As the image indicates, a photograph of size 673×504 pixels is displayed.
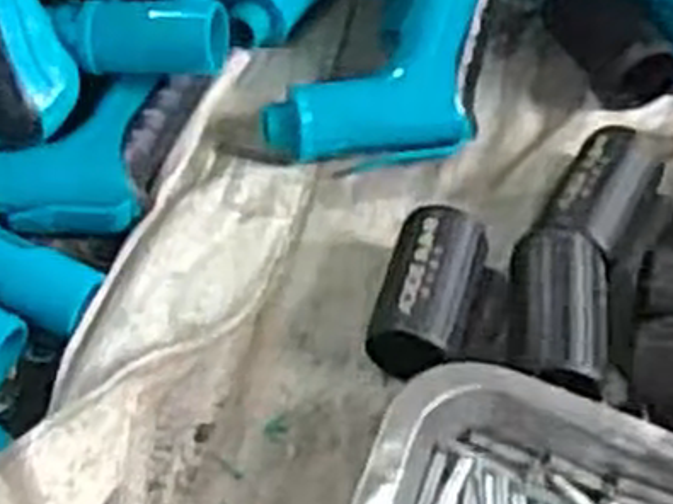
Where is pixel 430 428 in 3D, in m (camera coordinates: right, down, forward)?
(0.031, 0.061, 0.465)

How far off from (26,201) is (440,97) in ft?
0.583

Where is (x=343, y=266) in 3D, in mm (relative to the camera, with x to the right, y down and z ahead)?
(2, 6, 528)

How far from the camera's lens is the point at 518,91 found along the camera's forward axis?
1.936ft

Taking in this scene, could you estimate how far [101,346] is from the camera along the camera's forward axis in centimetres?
47.7

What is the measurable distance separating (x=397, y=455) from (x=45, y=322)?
14.4 centimetres

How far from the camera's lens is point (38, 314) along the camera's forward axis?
1.602 feet

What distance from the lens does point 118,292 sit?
1.622 feet

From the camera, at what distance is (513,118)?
0.582m

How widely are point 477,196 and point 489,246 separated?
0.038m

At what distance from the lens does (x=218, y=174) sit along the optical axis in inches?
21.53

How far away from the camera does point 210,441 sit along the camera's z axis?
1.572 ft

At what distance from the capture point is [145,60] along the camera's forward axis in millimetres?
545

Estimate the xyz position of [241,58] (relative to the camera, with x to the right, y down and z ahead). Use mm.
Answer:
(-43, -87, 581)

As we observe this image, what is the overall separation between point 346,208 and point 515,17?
0.137 meters

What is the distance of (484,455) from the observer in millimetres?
463
